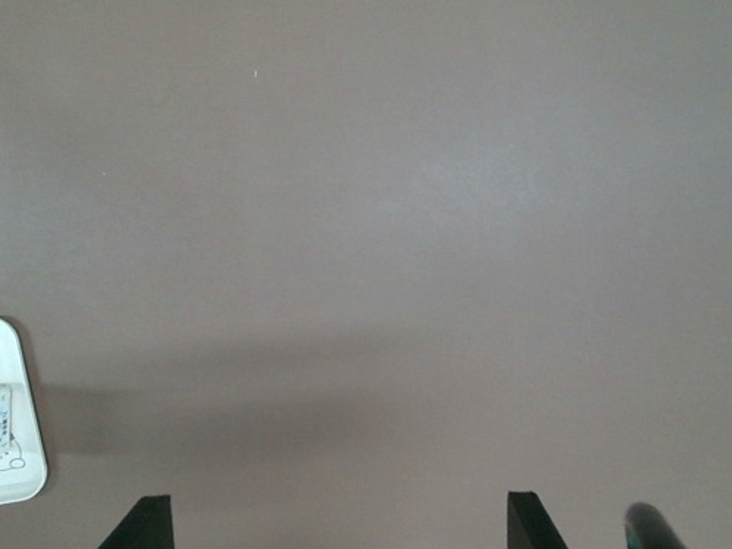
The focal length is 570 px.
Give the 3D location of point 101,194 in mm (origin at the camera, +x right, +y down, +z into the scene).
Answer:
(-297, -90, 646)

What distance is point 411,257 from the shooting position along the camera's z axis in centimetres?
63.6

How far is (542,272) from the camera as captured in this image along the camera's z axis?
0.631 metres

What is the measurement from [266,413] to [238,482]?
90 millimetres

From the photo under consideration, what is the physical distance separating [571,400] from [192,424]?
0.436 m

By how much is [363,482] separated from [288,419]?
114 millimetres

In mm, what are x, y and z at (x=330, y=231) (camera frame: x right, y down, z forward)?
(-39, -48, 638)

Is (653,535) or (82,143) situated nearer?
(653,535)

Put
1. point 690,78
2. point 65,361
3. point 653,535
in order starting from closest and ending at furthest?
point 653,535 < point 690,78 < point 65,361

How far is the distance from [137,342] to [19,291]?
147 mm

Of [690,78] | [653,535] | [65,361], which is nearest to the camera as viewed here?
[653,535]

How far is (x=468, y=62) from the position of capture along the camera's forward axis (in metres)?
0.624

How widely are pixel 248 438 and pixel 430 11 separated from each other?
519 mm

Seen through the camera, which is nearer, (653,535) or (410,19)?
(653,535)

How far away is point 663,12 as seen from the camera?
2.011ft

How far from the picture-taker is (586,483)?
640 millimetres

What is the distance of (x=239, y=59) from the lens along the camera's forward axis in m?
0.634

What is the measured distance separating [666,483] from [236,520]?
1.649 feet

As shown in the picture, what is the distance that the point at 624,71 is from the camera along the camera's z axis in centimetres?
61.8

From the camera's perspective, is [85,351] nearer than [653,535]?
No

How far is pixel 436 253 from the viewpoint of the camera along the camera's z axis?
63.5 cm

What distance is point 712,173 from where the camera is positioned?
618mm

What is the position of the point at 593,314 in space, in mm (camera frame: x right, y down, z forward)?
(256, 46, 631)
